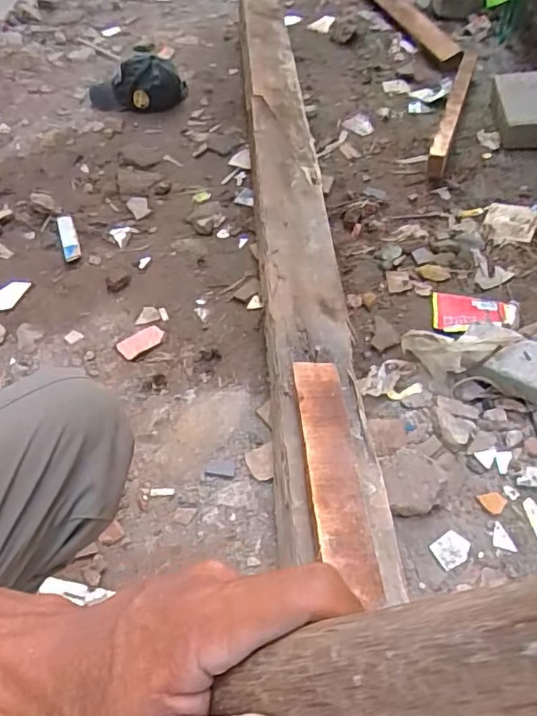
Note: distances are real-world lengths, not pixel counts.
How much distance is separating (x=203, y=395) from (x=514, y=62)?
1326mm

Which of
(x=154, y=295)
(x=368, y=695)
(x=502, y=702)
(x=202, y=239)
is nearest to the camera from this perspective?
(x=502, y=702)

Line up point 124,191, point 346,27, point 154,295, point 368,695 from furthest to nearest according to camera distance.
point 346,27 → point 124,191 → point 154,295 → point 368,695

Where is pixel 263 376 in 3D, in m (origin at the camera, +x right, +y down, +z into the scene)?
(-0.007, 0.029, 0.890)

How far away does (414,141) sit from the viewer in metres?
1.302

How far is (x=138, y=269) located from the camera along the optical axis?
1084mm

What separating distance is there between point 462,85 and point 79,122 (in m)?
0.999

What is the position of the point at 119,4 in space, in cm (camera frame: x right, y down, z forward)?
(-57.3, -136.2, 217.5)

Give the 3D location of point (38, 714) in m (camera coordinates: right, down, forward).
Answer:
(-0.082, 0.127, 0.201)

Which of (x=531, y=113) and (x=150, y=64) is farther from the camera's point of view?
(x=150, y=64)

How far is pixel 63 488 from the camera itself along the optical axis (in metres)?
0.435

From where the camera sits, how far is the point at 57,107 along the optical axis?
1.621 meters

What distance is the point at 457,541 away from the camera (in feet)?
2.243

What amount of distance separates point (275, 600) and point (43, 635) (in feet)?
0.330

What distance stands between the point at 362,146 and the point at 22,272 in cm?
81.0

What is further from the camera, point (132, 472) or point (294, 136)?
point (294, 136)

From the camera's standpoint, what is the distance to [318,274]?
0.887 metres

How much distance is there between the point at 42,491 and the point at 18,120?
4.788 ft

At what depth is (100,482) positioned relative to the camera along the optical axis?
44.7cm

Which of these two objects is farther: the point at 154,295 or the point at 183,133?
the point at 183,133

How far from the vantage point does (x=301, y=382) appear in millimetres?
693

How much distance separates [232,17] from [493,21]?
2.811 ft

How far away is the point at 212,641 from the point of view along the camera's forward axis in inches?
7.10
